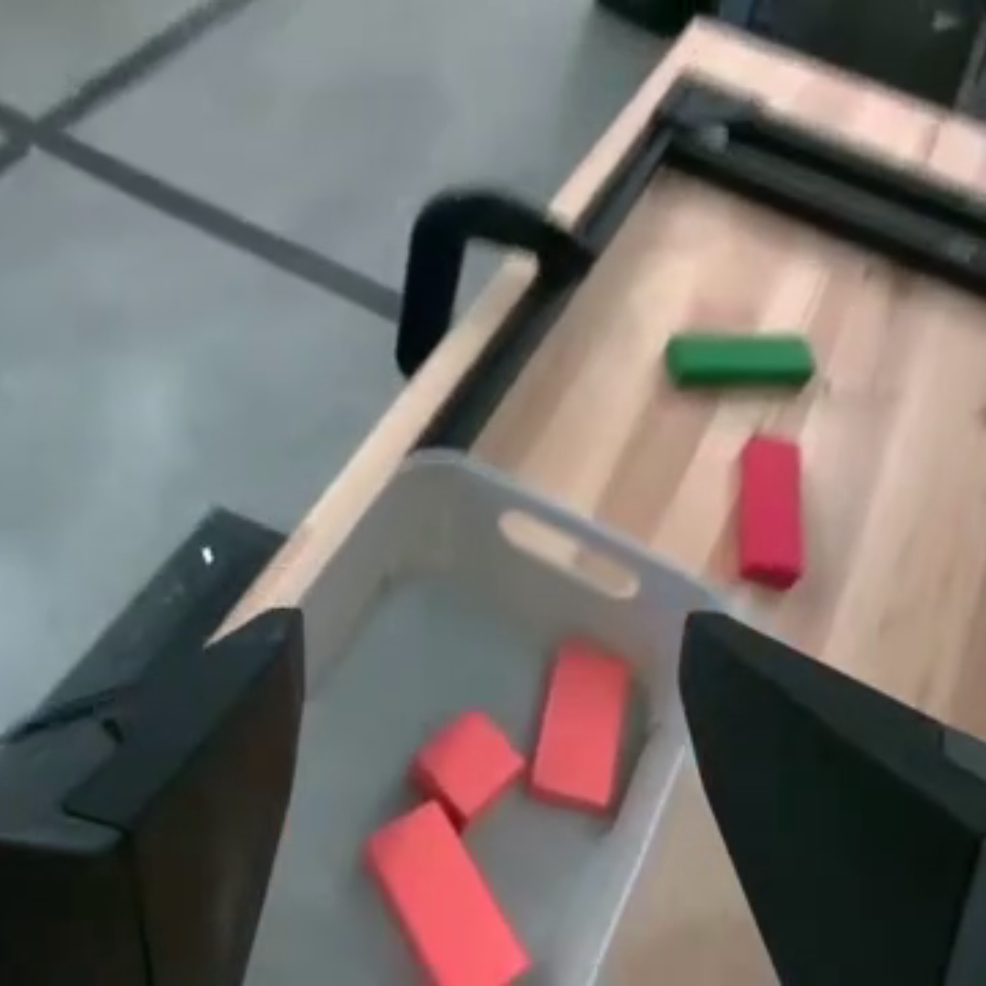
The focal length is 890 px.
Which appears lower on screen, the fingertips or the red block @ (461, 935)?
The red block @ (461, 935).
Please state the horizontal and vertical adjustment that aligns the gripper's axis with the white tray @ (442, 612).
0.5 cm left / 11.7 cm down.
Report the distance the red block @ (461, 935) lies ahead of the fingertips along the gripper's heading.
12.3 cm forward.
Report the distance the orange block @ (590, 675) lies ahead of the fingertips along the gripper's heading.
21.4 cm forward.
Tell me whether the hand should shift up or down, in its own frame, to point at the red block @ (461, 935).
Down.
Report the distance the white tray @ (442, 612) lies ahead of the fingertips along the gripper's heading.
24.1 cm forward.
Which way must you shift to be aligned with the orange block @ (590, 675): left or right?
Right.
